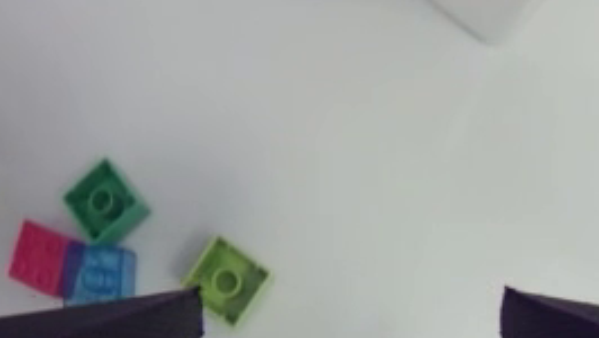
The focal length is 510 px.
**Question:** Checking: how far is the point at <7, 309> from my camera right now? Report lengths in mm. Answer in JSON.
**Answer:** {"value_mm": 246}

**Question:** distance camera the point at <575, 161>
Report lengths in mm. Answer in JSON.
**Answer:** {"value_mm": 258}

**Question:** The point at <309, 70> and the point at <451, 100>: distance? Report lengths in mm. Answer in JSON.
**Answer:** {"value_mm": 79}

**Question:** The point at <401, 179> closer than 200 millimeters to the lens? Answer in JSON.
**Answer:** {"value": false}

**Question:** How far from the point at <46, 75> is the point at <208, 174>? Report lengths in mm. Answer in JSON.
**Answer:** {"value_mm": 126}

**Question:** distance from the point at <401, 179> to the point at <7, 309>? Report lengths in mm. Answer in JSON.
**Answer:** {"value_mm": 229}

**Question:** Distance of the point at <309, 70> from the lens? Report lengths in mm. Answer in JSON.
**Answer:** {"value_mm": 277}

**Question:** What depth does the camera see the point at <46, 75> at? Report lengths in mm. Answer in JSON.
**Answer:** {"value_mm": 284}

